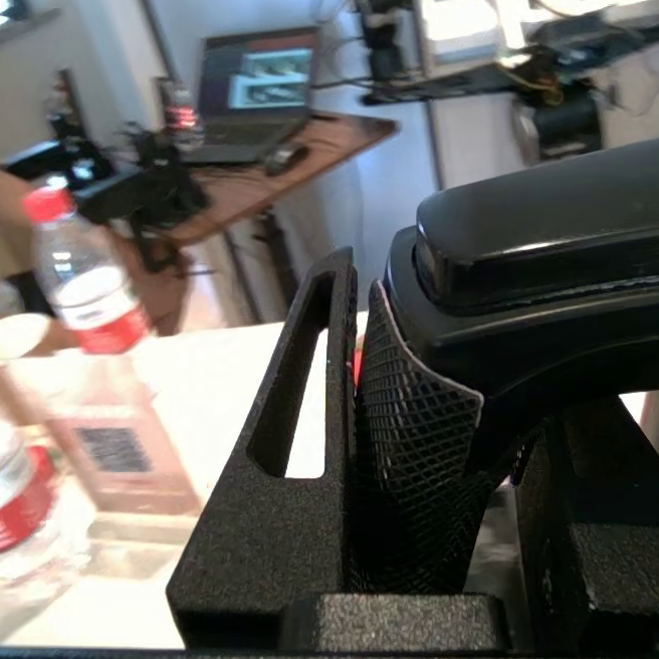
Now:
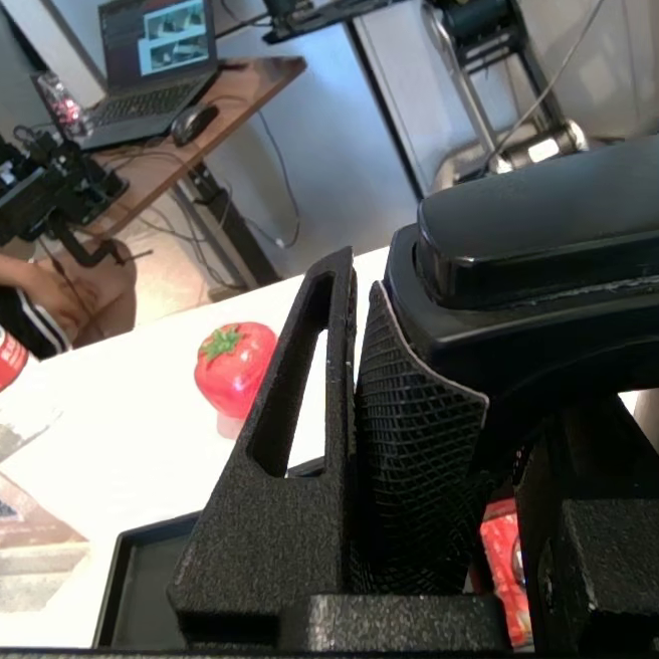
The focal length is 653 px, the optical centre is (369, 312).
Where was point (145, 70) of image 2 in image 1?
[235, 104]
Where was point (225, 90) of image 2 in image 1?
[318, 136]
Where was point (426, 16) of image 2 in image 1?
[514, 111]
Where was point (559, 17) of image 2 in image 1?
[628, 139]
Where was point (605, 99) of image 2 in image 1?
hidden
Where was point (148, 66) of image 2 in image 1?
[239, 101]
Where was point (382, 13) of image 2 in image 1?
[465, 101]
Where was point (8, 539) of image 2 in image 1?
[116, 502]
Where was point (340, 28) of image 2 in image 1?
[419, 107]
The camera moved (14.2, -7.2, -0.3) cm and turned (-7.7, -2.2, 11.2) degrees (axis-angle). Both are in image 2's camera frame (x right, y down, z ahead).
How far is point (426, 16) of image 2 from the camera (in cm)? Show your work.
Same point in image 1: (514, 111)
Lens distortion: small
Corrected for the turn = (514, 111) rotated by (7.7, 2.2, -11.2) degrees = (496, -21)
Parallax in x = 496 - 426 = 70 px
Pixels from centre = 496 - 369 = 127 px
Depth = (focal length · move right - pixels from centre · move ahead) / parallax = (653 · 14.2 - 127 · (-0.3)) / 70 = (9272.6 - (-38.1)) / 70 = 9310.7 / 70 = 133.0 cm
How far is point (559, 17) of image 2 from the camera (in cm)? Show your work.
Same point in image 1: (628, 139)
Lens distortion: small
Corrected for the turn = (628, 139) rotated by (7.7, 2.2, -11.2) degrees = (621, -16)
Parallax in x = 621 - 559 = 62 px
Pixels from centre = 621 - 369 = 252 px
Depth = (focal length · move right - pixels from centre · move ahead) / parallax = (653 · 14.2 - 252 · (-0.3)) / 62 = (9272.6 - (-75.6)) / 62 = 9348.2 / 62 = 150.8 cm
